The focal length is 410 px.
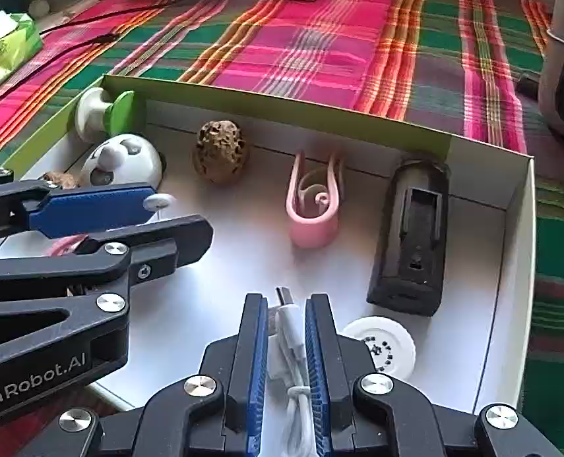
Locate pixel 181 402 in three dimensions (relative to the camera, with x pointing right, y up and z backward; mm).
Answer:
(-20, -36, -76)

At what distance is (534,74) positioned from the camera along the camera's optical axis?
0.820 ft

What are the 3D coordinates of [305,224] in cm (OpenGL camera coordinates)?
(0.9, 0.1, -15.8)

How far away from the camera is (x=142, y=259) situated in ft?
0.394

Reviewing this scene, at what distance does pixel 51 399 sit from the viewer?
0.241 ft

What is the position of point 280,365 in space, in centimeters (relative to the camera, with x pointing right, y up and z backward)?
(0.0, -4.7, -13.3)

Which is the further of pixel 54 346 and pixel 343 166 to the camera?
pixel 343 166

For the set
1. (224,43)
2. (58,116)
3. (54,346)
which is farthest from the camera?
(224,43)

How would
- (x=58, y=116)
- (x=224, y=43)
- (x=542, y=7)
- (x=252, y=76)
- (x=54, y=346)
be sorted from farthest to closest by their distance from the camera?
1. (x=542, y=7)
2. (x=224, y=43)
3. (x=252, y=76)
4. (x=58, y=116)
5. (x=54, y=346)

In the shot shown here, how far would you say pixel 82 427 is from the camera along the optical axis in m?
0.065

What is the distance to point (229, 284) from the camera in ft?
0.534

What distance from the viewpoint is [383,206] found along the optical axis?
179 mm

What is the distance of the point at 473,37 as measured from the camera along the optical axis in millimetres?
287

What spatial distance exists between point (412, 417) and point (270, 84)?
8.92 inches

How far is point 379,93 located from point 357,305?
14.6 cm

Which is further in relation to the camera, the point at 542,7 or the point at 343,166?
the point at 542,7

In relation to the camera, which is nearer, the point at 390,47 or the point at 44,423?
the point at 44,423

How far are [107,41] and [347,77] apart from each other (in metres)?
0.240

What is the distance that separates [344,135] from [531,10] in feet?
1.124

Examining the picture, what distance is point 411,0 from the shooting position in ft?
1.120

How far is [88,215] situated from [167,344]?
2.32 inches

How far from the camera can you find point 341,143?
0.608 ft

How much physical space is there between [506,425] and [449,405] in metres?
0.067
